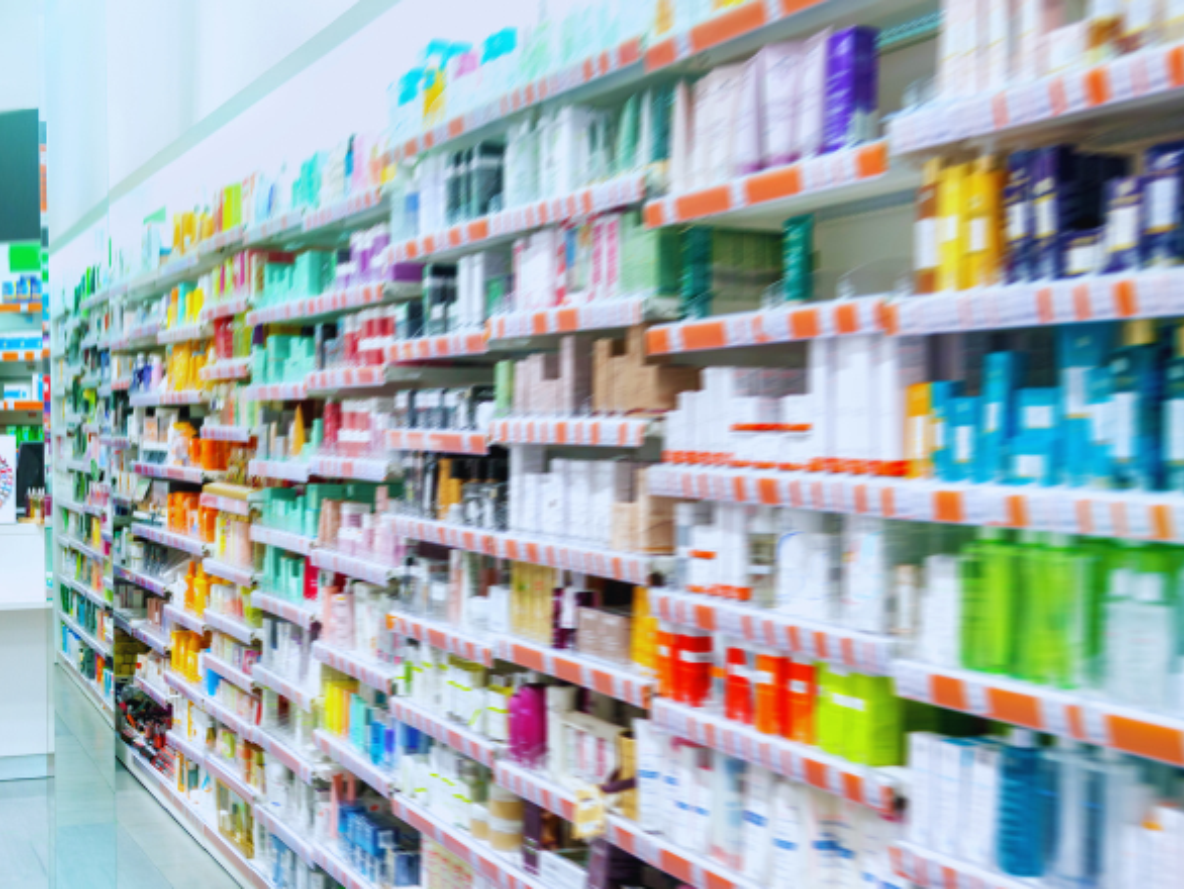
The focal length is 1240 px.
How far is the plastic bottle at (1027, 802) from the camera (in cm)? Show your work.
Opposite edges: (1029, 730), (1022, 876)
Real size ≈ 24.3 cm
Size in pixels = √((1029 - 1022)² + (876 - 730)²) = 146 px
Distance from the camera = focal length × real size / size in pixels = 1240 × 24.3 / 146 = 206.4 cm
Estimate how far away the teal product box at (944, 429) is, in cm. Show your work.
Opposite edges: (946, 380), (939, 479)
Real size ≈ 17.8 cm
Size in pixels = √((946 - 939)² + (479 - 380)²) = 99 px
Distance from the camera = focal length × real size / size in pixels = 1240 × 17.8 / 99 = 222.9 cm
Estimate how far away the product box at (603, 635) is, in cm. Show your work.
Opposite edges: (612, 608), (612, 661)
Real size ≈ 13.7 cm
Size in pixels = 661 - 608 = 53 px
Distance from the camera = focal length × real size / size in pixels = 1240 × 13.7 / 53 = 320.5 cm
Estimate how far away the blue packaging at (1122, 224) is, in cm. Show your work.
Opposite edges: (1122, 176), (1122, 270)
Real size ≈ 14.7 cm
Size in pixels = 270 - 176 = 94 px
Distance from the camera = focal length × real size / size in pixels = 1240 × 14.7 / 94 = 193.9 cm
